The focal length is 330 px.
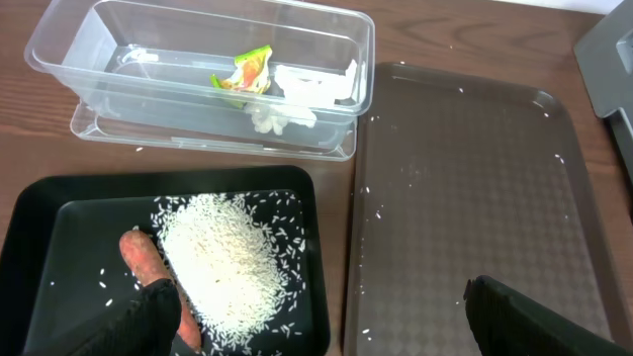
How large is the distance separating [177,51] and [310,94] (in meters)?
0.195

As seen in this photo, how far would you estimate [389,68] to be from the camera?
0.465 m

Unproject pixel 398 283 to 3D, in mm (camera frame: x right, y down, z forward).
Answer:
(86, 110, 340)

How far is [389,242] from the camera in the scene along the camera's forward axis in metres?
0.358

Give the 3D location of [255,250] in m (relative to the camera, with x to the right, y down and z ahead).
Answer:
(-0.063, 0.074, 0.338)

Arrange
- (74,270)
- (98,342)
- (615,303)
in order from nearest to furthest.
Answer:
(98,342) → (74,270) → (615,303)

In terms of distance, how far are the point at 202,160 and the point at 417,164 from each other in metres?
0.257

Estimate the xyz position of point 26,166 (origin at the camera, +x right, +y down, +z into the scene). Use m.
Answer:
(-0.315, -0.013, 0.358)

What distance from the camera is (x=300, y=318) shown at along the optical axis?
0.316 metres

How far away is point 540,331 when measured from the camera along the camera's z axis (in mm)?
65

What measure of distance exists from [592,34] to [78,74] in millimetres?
698

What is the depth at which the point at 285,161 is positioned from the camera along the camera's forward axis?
1.277ft

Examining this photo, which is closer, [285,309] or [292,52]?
[285,309]

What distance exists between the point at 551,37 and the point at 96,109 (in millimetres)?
688

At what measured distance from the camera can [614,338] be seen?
0.338 meters

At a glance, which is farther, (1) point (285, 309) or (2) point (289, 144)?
(2) point (289, 144)

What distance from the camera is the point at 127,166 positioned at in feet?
1.210

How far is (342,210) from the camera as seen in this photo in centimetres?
37.1

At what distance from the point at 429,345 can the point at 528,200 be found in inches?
8.65

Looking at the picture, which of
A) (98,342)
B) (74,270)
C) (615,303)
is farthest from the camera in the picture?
(615,303)

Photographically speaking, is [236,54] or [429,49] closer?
[236,54]

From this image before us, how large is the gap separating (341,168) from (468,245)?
0.553 feet

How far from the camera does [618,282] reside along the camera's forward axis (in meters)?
0.358
